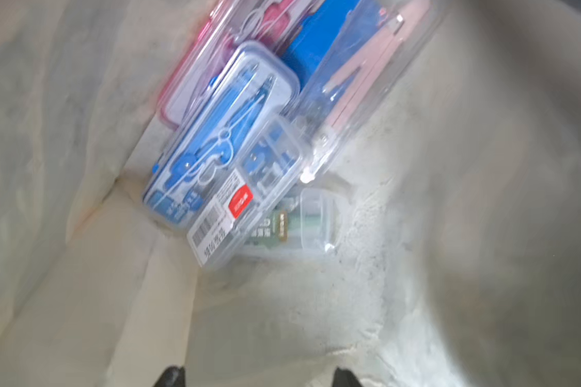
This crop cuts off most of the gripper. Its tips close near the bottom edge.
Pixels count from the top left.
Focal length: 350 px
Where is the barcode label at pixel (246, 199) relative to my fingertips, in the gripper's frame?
left: 0.6 in; down: 1.0 in; forward: 5.8 in
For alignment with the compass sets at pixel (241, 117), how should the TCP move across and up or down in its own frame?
left: 0.7 in; up: 0.9 in
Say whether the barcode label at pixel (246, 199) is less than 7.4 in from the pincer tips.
yes
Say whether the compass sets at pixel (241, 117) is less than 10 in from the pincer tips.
yes
